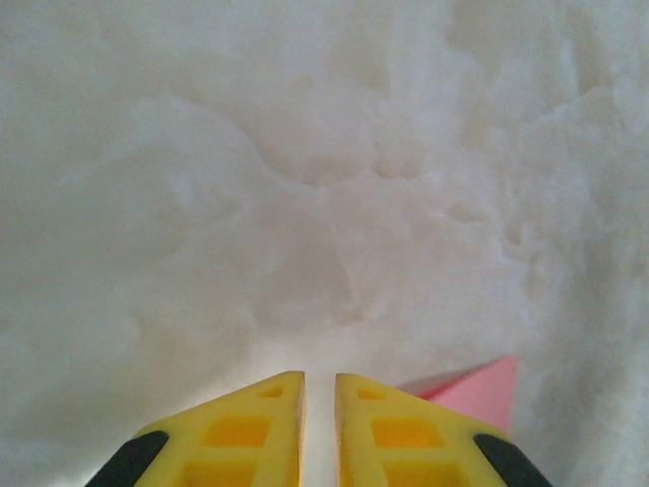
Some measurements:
* **measured distance the surface at (491, 92) to the surface at (426, 238):** 5.9 cm
* **camera range gap the surface at (539, 210) over the surface at (426, 238):** 3.8 cm
* **distance camera to the surface at (52, 83):** 7.2 cm
* **camera-nearest of the surface at (637, 235) and the surface at (327, 175):** The surface at (327, 175)
* **depth of the surface at (491, 92):** 14.1 cm
* **the surface at (571, 257) depth:** 19.5 cm
* **measured distance the surface at (637, 235) to the surface at (539, 210):** 11.8 cm
